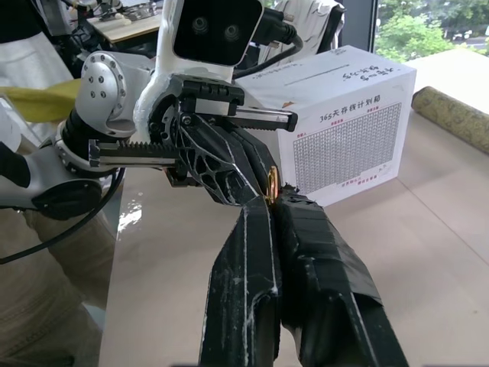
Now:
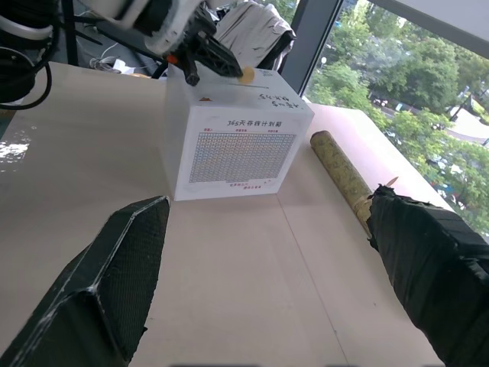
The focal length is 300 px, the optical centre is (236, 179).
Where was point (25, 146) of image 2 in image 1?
[139, 213]
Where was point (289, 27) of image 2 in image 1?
[334, 3]
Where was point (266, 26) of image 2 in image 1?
[309, 13]
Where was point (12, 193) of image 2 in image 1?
[141, 261]
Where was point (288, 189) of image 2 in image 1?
[408, 167]
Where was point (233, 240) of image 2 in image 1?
[369, 245]
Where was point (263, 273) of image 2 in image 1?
[422, 275]
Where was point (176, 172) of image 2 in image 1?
hidden
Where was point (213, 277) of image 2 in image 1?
hidden
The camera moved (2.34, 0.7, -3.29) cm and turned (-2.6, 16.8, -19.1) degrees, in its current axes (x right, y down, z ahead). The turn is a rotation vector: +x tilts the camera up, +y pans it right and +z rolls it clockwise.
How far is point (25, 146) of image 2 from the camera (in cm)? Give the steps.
Same point in image 1: (139, 213)
Lens distortion: small
Without the rotation = (139, 213) rotated by (2.6, -16.8, 19.1) degrees = (25, 149)
Shift in y = 149 - 146 = 3 px, too small to triangulate
Depth by eye ≈ 41.0 cm
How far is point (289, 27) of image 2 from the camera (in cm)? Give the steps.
Same point in image 1: (334, 3)
Lens distortion: small
Without the rotation = (334, 3) rotated by (2.6, -16.8, 19.1) degrees = (296, 25)
Shift in x = 296 - 289 = 7 px, too small to triangulate
Depth by eye ≈ 102.5 cm
